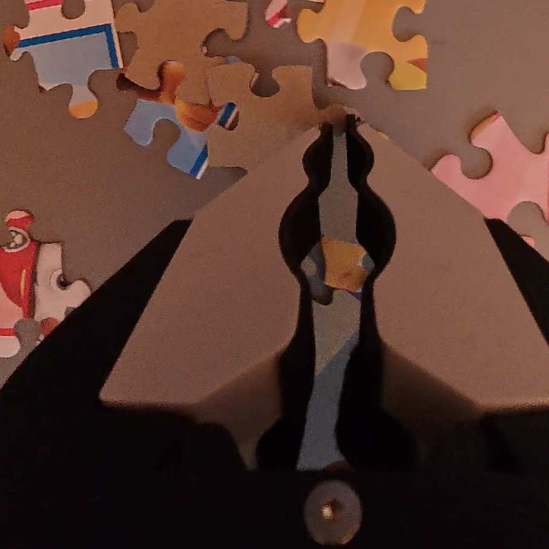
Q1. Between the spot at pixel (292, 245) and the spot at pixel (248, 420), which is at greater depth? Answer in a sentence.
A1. Seen from the camera, of the spot at pixel (292, 245) and the spot at pixel (248, 420) the further one is the spot at pixel (292, 245).

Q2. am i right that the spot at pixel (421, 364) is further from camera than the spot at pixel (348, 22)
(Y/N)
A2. N

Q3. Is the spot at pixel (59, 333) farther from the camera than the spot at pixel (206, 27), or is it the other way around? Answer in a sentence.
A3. Depth comparison of the spot at pixel (59, 333) and the spot at pixel (206, 27): the farther is the spot at pixel (206, 27).

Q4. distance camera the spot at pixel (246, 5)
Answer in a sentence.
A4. The spot at pixel (246, 5) appears at a camera distance of 15.6 cm.

